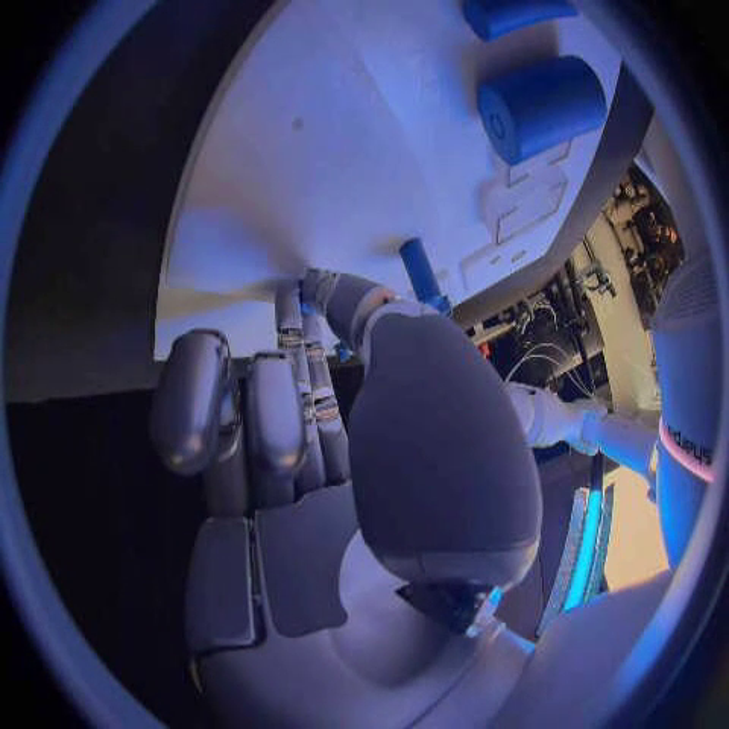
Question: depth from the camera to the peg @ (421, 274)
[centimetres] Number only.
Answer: 11.8

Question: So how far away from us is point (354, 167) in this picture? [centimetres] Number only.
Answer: 8.0

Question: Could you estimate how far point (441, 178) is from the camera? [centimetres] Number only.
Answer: 9.7

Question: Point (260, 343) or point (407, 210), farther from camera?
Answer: point (260, 343)

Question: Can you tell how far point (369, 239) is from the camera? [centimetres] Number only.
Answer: 12.9

